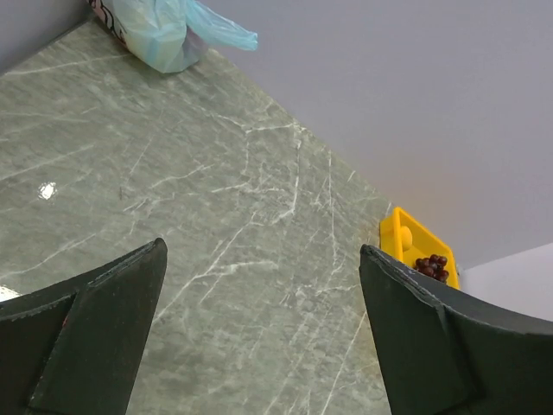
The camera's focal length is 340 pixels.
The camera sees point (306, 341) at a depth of 55 centimetres.
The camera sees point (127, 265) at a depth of 11 centimetres.
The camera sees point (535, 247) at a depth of 95 centimetres.
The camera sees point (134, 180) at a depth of 48 centimetres.
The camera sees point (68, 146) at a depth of 44 centimetres.
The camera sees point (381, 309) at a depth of 12 centimetres.
